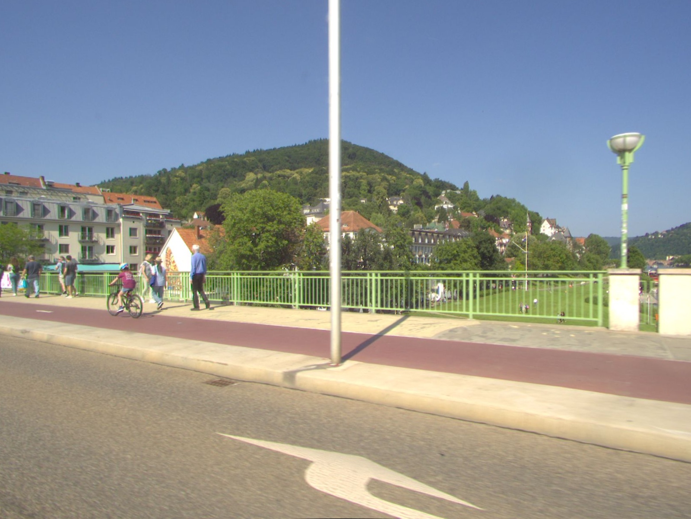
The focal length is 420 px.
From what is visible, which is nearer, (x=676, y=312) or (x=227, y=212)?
(x=676, y=312)

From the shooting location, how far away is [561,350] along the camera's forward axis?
20.8ft

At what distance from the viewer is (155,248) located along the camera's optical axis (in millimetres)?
76287

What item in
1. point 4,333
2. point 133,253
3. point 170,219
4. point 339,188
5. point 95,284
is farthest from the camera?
point 170,219

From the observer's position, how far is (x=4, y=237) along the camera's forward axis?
48.0 metres

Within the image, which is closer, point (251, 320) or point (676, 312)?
point (676, 312)

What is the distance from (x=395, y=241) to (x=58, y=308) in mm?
59545

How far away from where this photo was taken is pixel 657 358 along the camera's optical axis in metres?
5.83

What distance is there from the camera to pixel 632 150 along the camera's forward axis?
309 inches

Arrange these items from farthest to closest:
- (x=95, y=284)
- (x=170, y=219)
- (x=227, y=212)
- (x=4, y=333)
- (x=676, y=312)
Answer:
(x=170, y=219), (x=227, y=212), (x=95, y=284), (x=4, y=333), (x=676, y=312)

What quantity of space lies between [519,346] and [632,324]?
2634mm

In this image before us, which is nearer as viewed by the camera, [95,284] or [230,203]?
[95,284]

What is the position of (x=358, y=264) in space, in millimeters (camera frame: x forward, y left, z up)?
(62709, -1940, -710)

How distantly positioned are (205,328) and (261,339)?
1.88 metres

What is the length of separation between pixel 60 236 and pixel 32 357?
212ft

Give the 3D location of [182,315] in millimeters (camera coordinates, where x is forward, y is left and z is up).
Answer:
(11155, 4329, -1422)

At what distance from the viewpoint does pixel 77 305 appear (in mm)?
13959

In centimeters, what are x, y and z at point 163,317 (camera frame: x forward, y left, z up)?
(1078, 465, -142)

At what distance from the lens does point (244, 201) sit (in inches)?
1700

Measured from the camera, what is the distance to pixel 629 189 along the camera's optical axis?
25.8 ft

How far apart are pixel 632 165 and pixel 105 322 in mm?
11592

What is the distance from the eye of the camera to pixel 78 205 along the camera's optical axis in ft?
209

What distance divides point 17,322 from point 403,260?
61604 millimetres
